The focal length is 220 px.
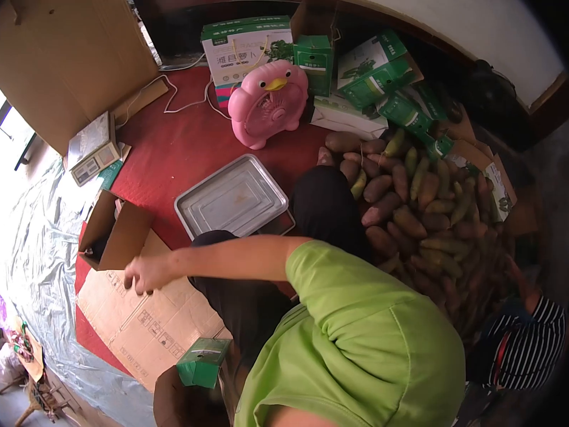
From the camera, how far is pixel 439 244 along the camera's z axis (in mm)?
682

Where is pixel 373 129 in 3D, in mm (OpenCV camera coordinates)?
(404, -370, 863)

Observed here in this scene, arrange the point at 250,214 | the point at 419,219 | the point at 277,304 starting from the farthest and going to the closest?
the point at 419,219 → the point at 250,214 → the point at 277,304

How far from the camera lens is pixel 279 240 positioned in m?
0.301

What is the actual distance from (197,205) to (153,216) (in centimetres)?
24.9

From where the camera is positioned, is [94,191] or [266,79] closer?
[266,79]

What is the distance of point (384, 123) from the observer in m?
0.838

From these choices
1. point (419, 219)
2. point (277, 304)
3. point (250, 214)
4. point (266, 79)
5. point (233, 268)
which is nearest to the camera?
point (233, 268)

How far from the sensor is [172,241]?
781 millimetres

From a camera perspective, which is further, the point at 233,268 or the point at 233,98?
the point at 233,98

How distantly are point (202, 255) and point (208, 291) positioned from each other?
0.132m

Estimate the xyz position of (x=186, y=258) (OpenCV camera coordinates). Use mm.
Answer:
(-140, 66, 288)

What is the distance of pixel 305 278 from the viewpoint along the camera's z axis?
25.1 centimetres

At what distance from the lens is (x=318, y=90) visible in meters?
0.793

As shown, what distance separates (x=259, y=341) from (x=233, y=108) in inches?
26.22

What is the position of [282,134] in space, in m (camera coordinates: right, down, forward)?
(-0.002, -0.354, 0.941)

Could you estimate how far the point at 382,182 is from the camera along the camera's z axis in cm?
81.6

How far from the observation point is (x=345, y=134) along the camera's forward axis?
2.859 feet

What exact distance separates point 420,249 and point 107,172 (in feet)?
4.714

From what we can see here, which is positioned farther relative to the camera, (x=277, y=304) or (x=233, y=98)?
(x=233, y=98)

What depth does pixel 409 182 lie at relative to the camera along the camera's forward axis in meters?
0.817

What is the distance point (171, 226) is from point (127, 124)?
0.666 metres

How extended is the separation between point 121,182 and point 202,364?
0.851 meters
